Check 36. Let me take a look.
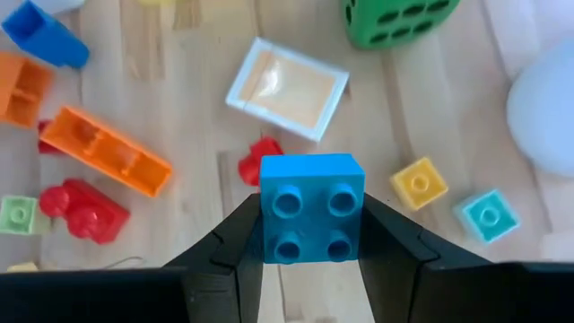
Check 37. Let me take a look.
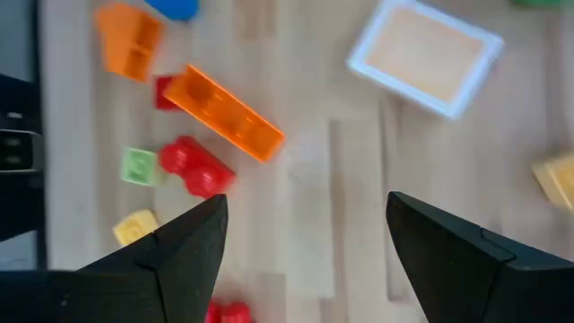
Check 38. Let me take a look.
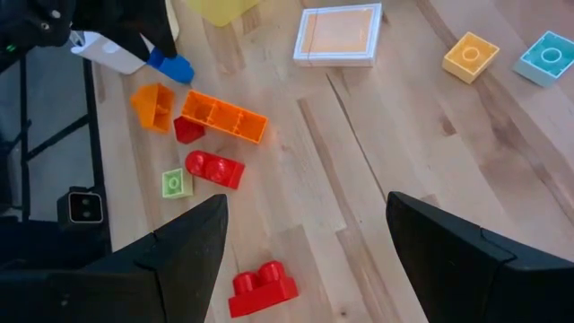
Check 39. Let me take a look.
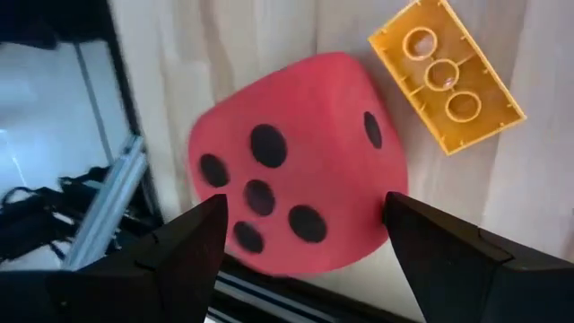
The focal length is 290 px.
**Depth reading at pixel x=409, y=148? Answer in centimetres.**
15.8 cm

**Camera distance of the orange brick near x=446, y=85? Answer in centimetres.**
12.0 cm

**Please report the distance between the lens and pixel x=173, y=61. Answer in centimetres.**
22.1 cm

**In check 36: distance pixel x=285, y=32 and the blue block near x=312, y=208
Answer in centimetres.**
23.9 cm

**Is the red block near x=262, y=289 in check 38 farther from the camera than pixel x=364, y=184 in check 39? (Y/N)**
Y

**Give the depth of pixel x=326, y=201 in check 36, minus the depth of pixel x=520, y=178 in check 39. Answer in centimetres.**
-5.0 cm

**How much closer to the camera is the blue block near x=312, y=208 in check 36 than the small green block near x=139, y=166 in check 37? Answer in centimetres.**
18.6 cm

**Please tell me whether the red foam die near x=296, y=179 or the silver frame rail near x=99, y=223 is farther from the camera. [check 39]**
the silver frame rail

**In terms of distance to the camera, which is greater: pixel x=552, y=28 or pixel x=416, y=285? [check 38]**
pixel x=552, y=28

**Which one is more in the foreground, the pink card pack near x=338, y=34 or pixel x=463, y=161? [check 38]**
pixel x=463, y=161

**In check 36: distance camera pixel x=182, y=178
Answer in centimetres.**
27.1 cm

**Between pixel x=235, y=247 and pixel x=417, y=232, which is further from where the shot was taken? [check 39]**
pixel x=235, y=247

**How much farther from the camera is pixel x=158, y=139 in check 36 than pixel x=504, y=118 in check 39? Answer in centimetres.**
16.3 cm

